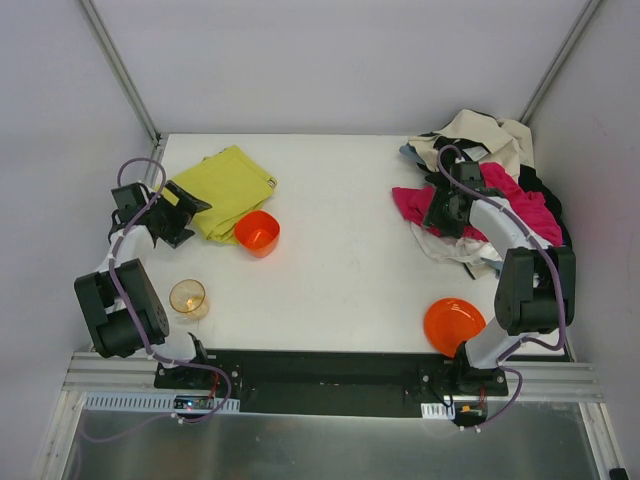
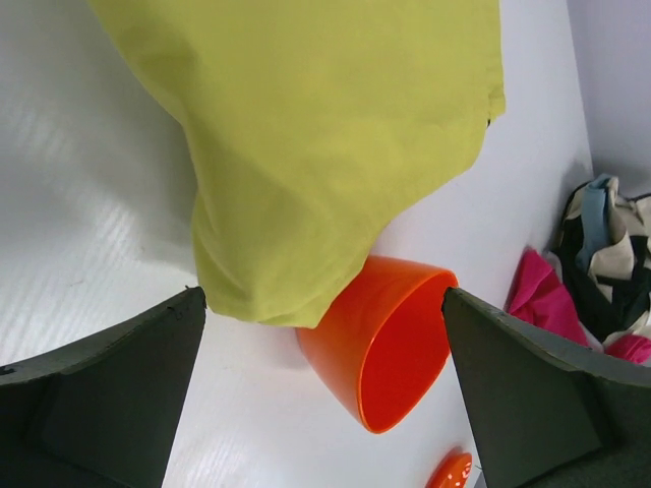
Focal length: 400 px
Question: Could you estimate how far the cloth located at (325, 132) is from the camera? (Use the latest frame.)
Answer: 18.0cm

